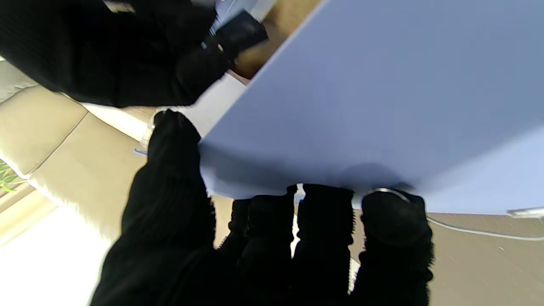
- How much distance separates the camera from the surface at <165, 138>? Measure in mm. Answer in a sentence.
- In camera coordinates, the surface at <165, 138> has a depth of 84 mm.
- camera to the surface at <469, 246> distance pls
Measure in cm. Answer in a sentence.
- Seen from the camera, the surface at <469, 246> lies at a depth of 25.8 cm.
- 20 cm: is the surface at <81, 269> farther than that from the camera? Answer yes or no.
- yes
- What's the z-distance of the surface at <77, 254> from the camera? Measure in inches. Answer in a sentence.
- Relative to the camera, the surface at <77, 254> sits at a depth of 16.5 in.
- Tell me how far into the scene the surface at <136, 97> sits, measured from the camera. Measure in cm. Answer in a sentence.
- Measured from the camera, the surface at <136, 97> is 11.9 cm away.
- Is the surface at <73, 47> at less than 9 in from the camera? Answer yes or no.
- yes
